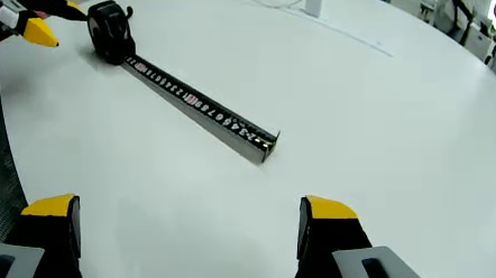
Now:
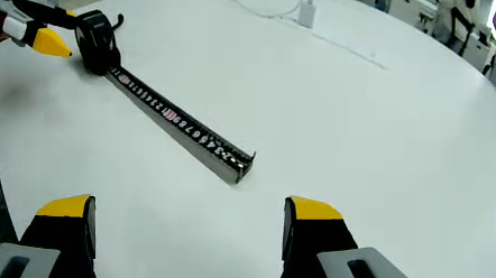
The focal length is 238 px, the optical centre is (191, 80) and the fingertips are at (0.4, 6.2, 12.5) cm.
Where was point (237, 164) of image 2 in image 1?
[262, 144]
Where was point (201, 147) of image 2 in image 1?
[225, 129]
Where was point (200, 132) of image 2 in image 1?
[223, 115]
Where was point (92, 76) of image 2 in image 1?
[107, 66]
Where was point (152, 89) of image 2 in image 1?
[170, 75]
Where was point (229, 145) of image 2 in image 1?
[253, 126]
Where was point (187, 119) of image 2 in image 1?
[210, 103]
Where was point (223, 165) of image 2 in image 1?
[249, 145]
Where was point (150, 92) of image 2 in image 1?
[170, 79]
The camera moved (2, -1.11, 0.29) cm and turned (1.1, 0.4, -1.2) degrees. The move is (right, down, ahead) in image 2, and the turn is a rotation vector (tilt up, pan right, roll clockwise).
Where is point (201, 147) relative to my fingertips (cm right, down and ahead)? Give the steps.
In image 1: (225, 129)
Lens distortion: small
Corrected for the turn = (225, 129) rotated by (-1.1, -0.4, 1.2) degrees = (222, 134)
Parallax in x = 222 - 201 = 21 px
Pixels from centre = 222 - 191 = 31 px
Depth = (focal length · move right - pixels from centre · move ahead) / parallax = (238 · 2 - 31 · 0.29) / 21 = (476 - 8.99) / 21 = 467.01 / 21 = 22.2 cm
Right of the camera ≈ 1.0 cm
Down from the camera ≈ 6.4 cm
From the fingertips = (right, down, depth) - fingertips = (1.0, 6.4, 22.2) - (0.4, 6.2, 12.5) = (0.6, 0.2, 9.7) cm
Between the fingers? no
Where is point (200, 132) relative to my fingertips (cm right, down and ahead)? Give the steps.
In image 1: (223, 115)
Lens distortion: small
Corrected for the turn = (223, 115) rotated by (-1.1, -0.4, 1.2) degrees = (221, 120)
Parallax in x = 221 - 200 = 21 px
Pixels from centre = 221 - 191 = 30 px
Depth = (focal length · move right - pixels from centre · move ahead) / parallax = (238 · 2 - 30 · 0.29) / 21 = (476 - 8.7) / 21 = 467.3 / 21 = 22.3 cm
Right of the camera = (x - centre x) · depth / focal length = (200 - 191) · 22.3 / 238 = 0.8 cm
Down from the camera = (y - centre y) · depth / focal length = (132 - 80) · 22.3 / 238 = 4.9 cm
From the fingertips = (right, down, depth) - fingertips = (0.8, 4.9, 22.3) - (0.4, 6.2, 12.5) = (0.4, -1.3, 9.8) cm
Between the fingers? no
